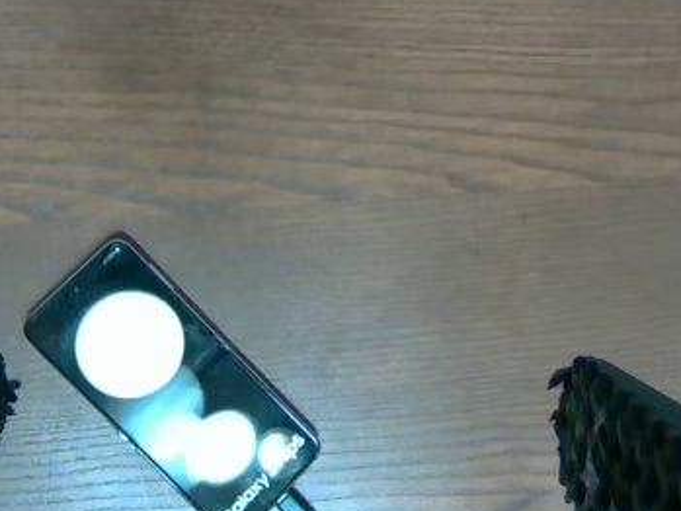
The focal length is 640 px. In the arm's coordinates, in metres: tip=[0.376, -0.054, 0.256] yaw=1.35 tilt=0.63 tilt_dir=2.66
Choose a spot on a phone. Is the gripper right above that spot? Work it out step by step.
Phone: at (120, 332)
Going straight down, the gripper lands at: (192, 302)
Gap right in the picture: about -0.037 m
Gap up in the picture: about -0.016 m
Picture right, in the arm's axes = (cos(yaw), sin(yaw)) = (cos(1.35), sin(1.35)) = (0.219, 0.976)
Picture up, in the arm's axes = (-sin(yaw), cos(yaw)) = (-0.976, 0.219)
Move = gap right * picture right + gap up * picture up = -0.037 * (0.219, 0.976) + (-0.016) * (-0.976, 0.219) = (0.008, -0.040) m
Goal = tip + move = (0.376, -0.054) + (0.008, -0.040) = (0.384, -0.094) m
Length of the move = sqrt(0.008^2 + (-0.040)^2) = 0.041 m
Lined up (within 0.02 m)? 0.041 >= 0.02, so no
